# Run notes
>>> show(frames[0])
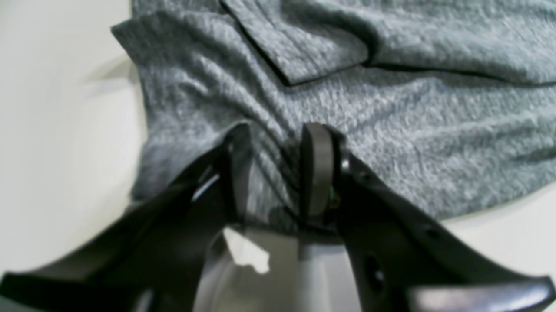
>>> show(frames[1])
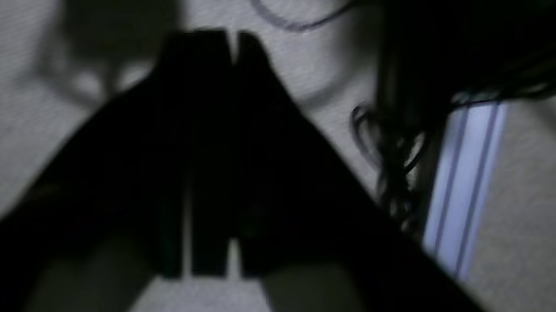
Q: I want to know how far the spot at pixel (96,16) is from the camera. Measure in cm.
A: 60.5 centimetres.
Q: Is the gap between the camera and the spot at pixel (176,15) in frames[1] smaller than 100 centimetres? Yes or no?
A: Yes.
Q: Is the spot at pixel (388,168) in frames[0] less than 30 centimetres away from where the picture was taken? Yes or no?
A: Yes.
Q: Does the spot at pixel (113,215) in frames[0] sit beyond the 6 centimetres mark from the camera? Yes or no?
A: Yes.
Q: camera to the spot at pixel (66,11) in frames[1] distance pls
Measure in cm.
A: 60.2 centimetres.
